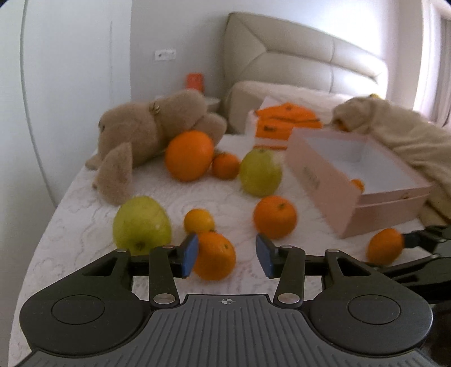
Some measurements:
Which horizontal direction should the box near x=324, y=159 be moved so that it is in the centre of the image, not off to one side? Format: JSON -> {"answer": "left"}
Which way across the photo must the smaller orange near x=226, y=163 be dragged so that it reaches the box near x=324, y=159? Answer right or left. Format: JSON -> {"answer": "right"}
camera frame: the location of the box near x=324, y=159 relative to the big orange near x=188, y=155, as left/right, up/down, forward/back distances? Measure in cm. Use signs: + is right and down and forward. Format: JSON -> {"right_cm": 17.7, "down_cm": 0.6, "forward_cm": -2.5}
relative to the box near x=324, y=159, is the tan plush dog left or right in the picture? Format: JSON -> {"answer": "left"}
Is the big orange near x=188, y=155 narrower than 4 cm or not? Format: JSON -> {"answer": false}
